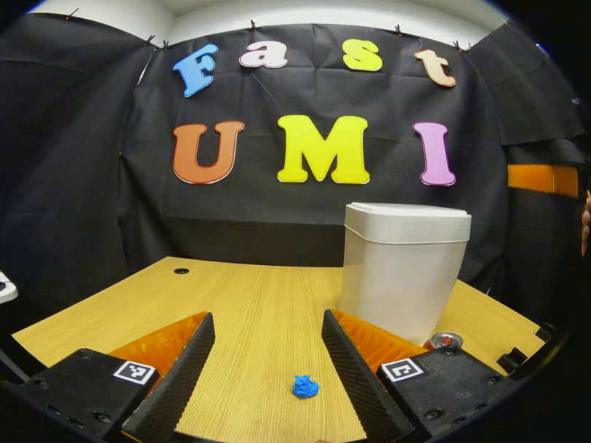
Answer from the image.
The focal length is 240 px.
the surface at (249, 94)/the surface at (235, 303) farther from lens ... The surface at (249, 94)
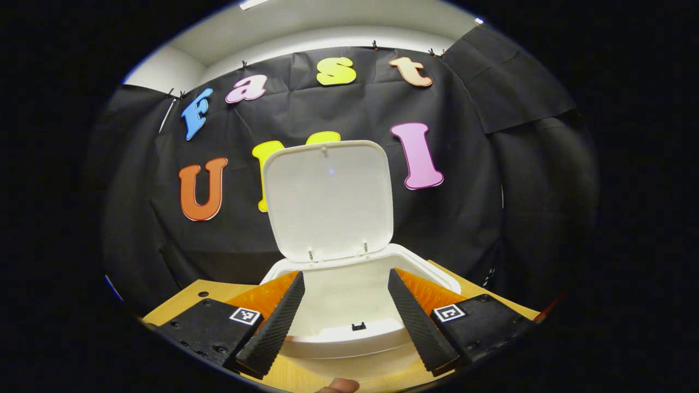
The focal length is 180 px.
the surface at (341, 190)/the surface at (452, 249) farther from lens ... The surface at (452, 249)
